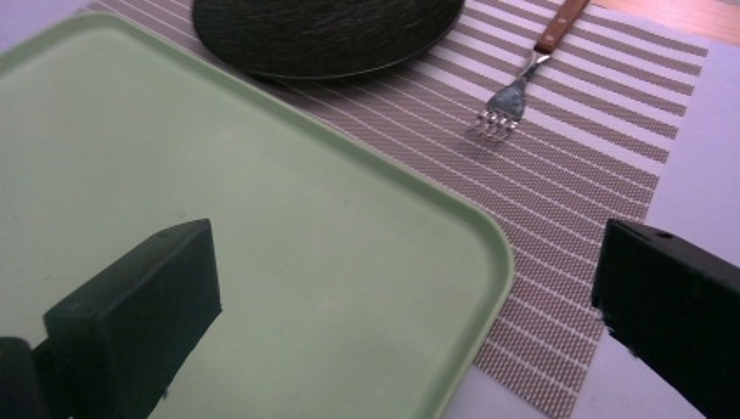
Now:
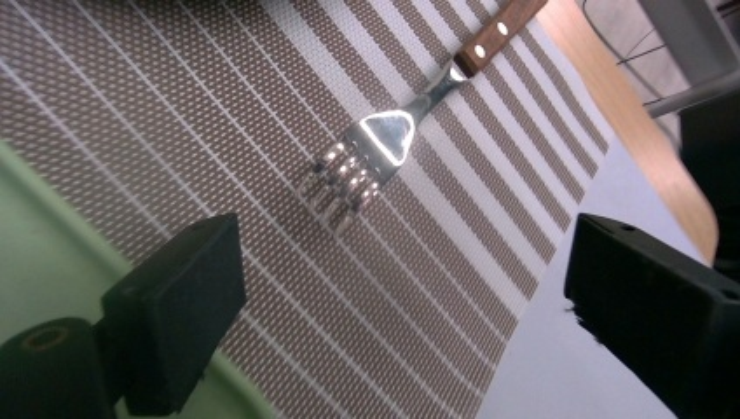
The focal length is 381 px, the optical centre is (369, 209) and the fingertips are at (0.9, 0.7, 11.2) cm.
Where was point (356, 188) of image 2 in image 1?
[501, 131]
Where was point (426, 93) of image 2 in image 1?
[522, 75]
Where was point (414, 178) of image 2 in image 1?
[535, 117]
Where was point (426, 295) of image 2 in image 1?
[571, 173]
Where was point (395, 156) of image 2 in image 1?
[517, 109]
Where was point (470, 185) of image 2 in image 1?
[578, 110]
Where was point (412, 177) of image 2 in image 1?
[534, 117]
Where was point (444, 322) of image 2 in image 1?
[591, 185]
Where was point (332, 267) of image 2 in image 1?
[501, 169]
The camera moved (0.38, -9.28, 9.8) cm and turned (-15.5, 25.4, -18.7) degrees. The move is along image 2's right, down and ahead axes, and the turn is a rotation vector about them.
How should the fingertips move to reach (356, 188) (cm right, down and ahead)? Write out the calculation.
In image 1: (501, 131)
Lens distortion: small
Corrected for the turn = (501, 131) rotated by (15.5, -25.4, 18.7) degrees = (368, 46)
Parallax in y = 46 − 188 = -142 px
Pixels from centre = 46 − 209 = -163 px
Depth = (focal length × move down − pixels from centre × move ahead) / parallax = (381 × (-9.28) − (-163) × 9.8) / (-142) = (-3535.68 − (-1597.4)) / (-142) = -1938.28 / (-142) = 13.6 cm
Right of the camera = (x − centre x) × depth / focal length = (356 − 369) × 13.6 / 381 = -0.5 cm
Down from the camera = (y − centre y) × depth / focal length = (188 − 209) × 13.6 / 381 = -0.7 cm
Offset = (right, down, depth) − fingertips = (-0.5, -0.7, 13.6) − (0.9, 0.7, 11.2) = (-1.4, -1.4, 2.4) cm
Between the fingers? no
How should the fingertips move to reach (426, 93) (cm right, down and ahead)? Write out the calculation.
In image 1: (522, 75)
Lens distortion: small
Corrected for the turn = (522, 75) rotated by (15.5, -25.4, 18.7) degrees = (407, -1)
Parallax in y = -1 − 93 = -94 px
Pixels from centre = -1 − 209 = -210 px
Depth = (focal length × move down − pixels from centre × move ahead) / parallax = (381 × (-9.28) − (-210) × 9.8) / (-94) = (-3535.68 − (-2058)) / (-94) = -1477.68 / (-94) = 15.7 cm
Right of the camera = (x − centre x) × depth / focal length = (426 − 369) × 15.7 / 381 = 2.3 cm
Down from the camera = (y − centre y) × depth / focal length = (93 − 209) × 15.7 / 381 = -4.8 cm
Offset = (right, down, depth) − fingertips = (2.3, -4.8, 15.7) − (0.9, 0.7, 11.2) = (1.4, -5.5, 4.5) cm
Between the fingers? no
